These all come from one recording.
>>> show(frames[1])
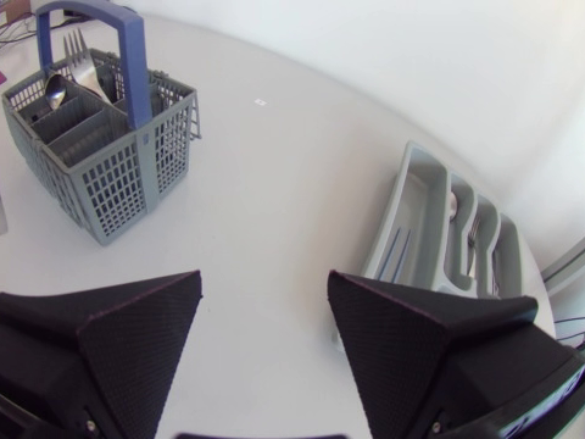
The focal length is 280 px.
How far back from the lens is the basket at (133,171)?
0.214 m
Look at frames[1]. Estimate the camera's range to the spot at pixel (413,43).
0.498 m
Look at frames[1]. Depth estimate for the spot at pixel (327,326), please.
0.266 m
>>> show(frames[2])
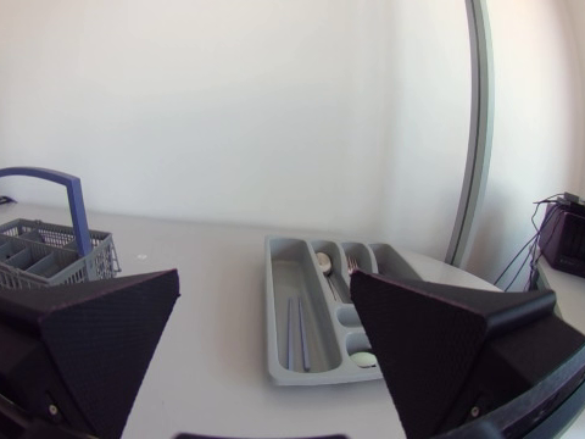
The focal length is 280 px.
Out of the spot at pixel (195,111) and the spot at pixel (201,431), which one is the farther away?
the spot at pixel (195,111)
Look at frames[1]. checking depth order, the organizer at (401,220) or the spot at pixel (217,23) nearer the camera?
the organizer at (401,220)
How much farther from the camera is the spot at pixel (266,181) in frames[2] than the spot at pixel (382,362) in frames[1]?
0.719 m
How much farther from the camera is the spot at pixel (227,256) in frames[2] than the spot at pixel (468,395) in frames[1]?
0.551 m
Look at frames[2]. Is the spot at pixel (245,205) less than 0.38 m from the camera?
no
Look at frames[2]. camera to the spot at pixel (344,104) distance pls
0.750 m
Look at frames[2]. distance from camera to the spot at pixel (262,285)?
0.489 m
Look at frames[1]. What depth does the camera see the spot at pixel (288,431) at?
0.194 m
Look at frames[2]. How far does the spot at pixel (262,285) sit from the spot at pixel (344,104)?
0.563 m
